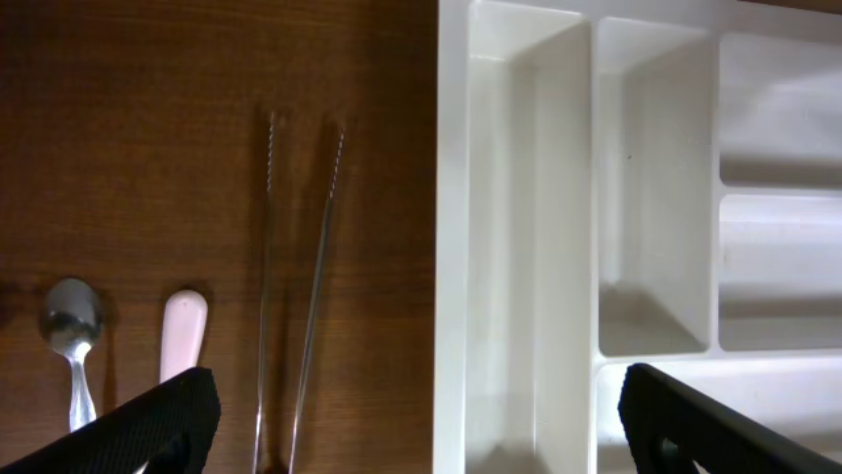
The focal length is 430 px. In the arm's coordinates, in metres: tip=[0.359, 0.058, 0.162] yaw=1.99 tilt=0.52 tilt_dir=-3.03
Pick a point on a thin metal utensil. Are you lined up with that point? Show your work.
Thin metal utensil: pixel (329, 203)
Where the gripper would land: (371, 304)
Gap right in the picture ≈ -0.027 m
Gap up in the picture ≈ 0.061 m
Picture right, in the arm's axes = (cos(yaw), sin(yaw)) = (cos(1.99), sin(1.99)) = (-0.407, 0.913)
Picture up, in the arm's axes = (-sin(yaw), cos(yaw)) = (-0.913, -0.407)
Move = gap right × picture right + gap up × picture up = -0.027 × (-0.407, 0.913) + 0.061 × (-0.913, -0.407) = (-0.045, -0.049) m
New position = tip + move = (0.359, 0.058) + (-0.045, -0.049) = (0.314, 0.009) m
Length of the move = √((-0.045)² + (-0.049)²) = 0.067 m
Lined up (within 0.02 m)? 0.067 ≥ 0.02, so no
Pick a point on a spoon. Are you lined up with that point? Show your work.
Spoon: pixel (71, 317)
Where the gripper would land: (371, 304)
Gap right in the picture ≈ -0.164 m
Gap up in the picture ≈ -0.006 m
Picture right, in the arm's axes = (cos(yaw), sin(yaw)) = (cos(1.99), sin(1.99)) = (-0.407, 0.913)
Picture up, in the arm's axes = (-sin(yaw), cos(yaw)) = (-0.913, -0.407)
Move = gap right × picture right + gap up × picture up = -0.164 × (-0.407, 0.913) + (-0.006) × (-0.913, -0.407) = (0.072, -0.147) m
New position = tip + move = (0.359, 0.058) + (0.072, -0.147) = (0.431, -0.089) m
Length of the move = √(0.072² + (-0.147)²) = 0.164 m
Lined up (within 0.02 m)? 0.164 ≥ 0.02, so no
